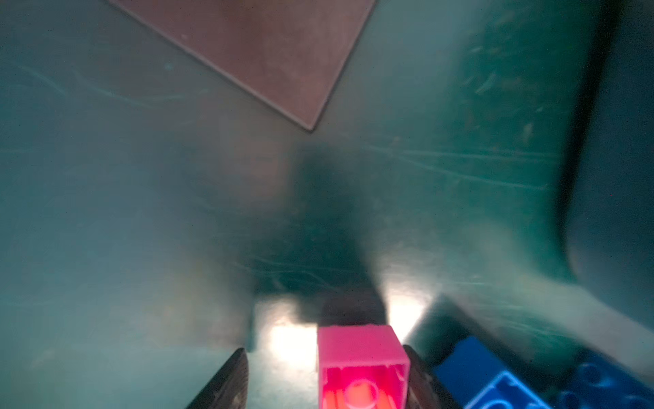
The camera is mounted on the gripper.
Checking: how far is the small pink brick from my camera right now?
81 millimetres

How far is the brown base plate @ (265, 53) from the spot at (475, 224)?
99 millimetres

